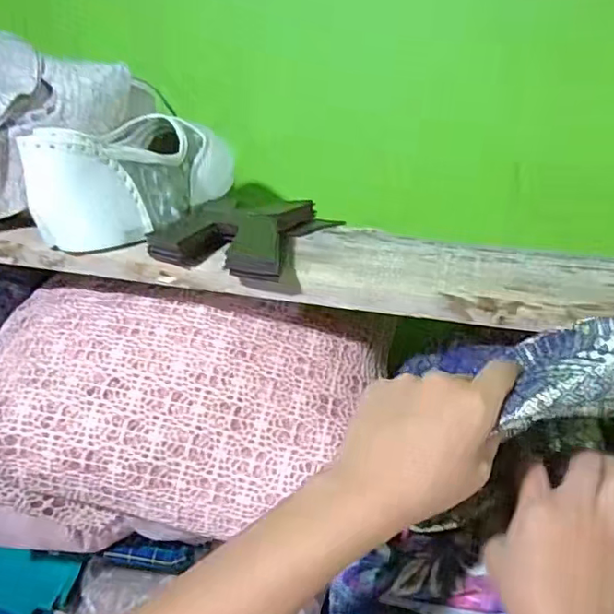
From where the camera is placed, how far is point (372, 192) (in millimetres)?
832

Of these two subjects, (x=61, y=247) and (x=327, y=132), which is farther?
(x=327, y=132)

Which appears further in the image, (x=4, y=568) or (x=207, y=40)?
(x=207, y=40)

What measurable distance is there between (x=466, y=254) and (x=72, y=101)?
0.340 metres

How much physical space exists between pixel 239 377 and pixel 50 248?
162mm

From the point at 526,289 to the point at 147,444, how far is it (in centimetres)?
27.1

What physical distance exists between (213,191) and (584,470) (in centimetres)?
39.3

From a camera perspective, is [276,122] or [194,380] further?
[276,122]

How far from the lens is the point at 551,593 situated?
0.994 ft

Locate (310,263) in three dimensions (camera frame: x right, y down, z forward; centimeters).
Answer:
(0.3, -3.0, 42.2)

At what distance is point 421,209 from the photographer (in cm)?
83.5

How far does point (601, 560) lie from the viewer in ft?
1.024

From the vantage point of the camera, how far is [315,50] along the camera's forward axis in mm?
783

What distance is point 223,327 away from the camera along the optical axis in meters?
0.428

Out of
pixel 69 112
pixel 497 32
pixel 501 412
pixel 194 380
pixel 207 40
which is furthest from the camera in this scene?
pixel 497 32

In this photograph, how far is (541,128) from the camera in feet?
2.658

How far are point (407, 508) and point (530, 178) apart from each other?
0.667m

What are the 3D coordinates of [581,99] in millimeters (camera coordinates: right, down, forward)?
(360, -268, 790)

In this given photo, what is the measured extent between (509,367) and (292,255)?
0.604ft

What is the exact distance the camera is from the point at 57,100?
49.2 cm

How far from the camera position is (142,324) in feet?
1.395

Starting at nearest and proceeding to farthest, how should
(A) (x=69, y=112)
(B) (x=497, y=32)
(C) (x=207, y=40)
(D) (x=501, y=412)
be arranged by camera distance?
(D) (x=501, y=412) → (A) (x=69, y=112) → (C) (x=207, y=40) → (B) (x=497, y=32)

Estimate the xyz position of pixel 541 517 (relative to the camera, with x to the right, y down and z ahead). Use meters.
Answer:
(0.140, 0.125, 0.329)
